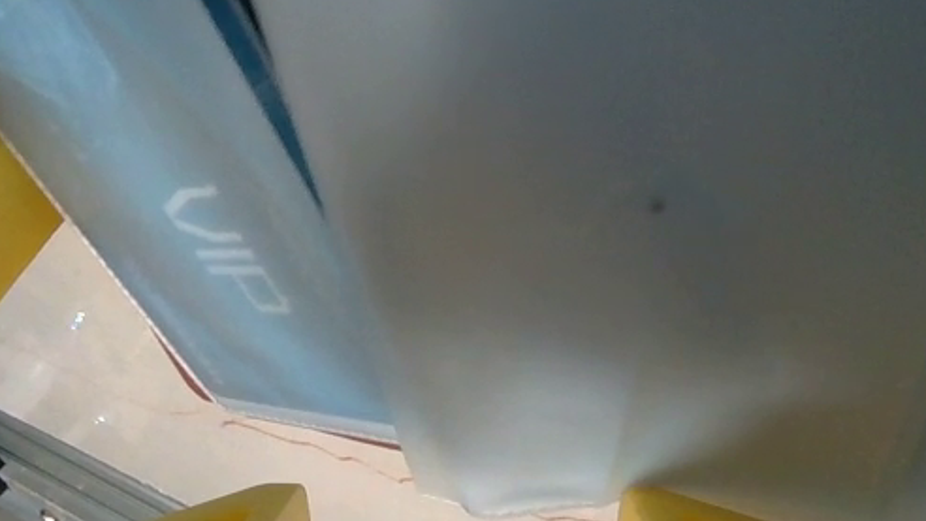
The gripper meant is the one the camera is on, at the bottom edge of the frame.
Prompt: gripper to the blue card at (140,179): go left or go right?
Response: left

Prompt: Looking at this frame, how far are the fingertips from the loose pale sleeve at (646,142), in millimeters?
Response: 56 mm

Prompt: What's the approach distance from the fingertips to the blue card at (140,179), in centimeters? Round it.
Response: 2 cm

